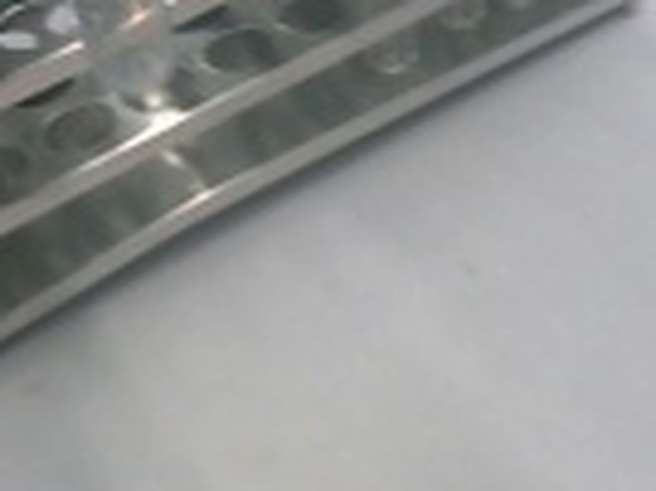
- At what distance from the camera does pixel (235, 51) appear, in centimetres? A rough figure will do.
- 27 centimetres
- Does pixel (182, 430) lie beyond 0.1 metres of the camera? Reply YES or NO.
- YES
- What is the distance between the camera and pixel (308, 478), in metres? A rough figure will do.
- 0.23 metres
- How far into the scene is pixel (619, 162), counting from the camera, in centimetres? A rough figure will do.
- 29 centimetres
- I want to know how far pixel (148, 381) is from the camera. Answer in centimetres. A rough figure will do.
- 25 centimetres
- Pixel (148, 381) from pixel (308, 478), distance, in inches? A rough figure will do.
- 2 inches
